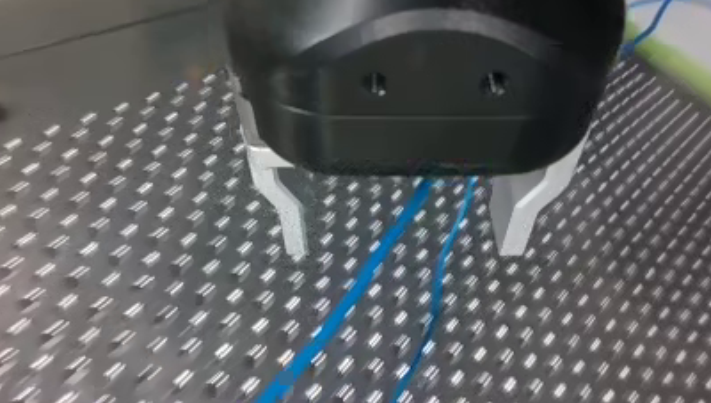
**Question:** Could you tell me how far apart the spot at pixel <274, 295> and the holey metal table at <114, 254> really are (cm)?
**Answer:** About 7.9 centimetres.

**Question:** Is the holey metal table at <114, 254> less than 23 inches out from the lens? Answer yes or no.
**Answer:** Yes

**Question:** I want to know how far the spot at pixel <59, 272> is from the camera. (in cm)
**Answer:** Roughly 25.0 centimetres from the viewpoint.

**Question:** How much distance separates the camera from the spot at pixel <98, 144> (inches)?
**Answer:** 11.9 inches from the camera.

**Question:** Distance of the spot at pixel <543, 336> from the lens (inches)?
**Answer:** Roughly 11.6 inches.

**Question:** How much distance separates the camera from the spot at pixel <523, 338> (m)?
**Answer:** 0.290 metres, roughly.

